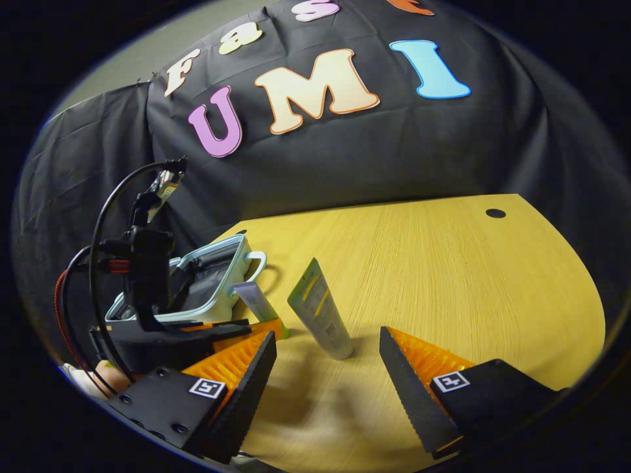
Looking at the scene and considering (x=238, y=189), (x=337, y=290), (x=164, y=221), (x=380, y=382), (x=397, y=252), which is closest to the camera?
(x=380, y=382)

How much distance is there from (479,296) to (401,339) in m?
0.24

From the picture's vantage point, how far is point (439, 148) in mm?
519

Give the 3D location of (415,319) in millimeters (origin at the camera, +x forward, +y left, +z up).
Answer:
(270, -148, -140)

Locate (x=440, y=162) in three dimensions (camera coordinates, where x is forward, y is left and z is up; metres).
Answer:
(0.542, -0.384, 0.266)

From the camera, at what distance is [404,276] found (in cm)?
36.1

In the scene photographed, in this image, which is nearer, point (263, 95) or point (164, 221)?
point (263, 95)

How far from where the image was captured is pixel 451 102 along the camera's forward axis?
1.373 feet

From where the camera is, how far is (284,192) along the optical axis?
2.579 feet

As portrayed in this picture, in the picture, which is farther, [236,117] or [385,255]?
[236,117]

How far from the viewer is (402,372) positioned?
0.09 m

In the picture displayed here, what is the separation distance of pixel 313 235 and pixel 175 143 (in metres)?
0.94

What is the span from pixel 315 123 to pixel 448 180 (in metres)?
0.48

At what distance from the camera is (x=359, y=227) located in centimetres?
58.3

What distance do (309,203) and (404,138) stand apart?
423 millimetres

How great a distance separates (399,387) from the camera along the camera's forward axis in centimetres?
8.4

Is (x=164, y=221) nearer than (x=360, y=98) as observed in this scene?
No

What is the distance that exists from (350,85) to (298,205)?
0.54 m

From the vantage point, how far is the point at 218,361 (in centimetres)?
9.6

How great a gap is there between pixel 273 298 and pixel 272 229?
0.40m

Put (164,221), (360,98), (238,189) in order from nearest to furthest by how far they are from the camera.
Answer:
(360,98) → (238,189) → (164,221)

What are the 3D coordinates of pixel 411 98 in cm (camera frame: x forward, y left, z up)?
(46.4, -28.2, 48.1)

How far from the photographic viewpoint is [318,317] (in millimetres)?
200
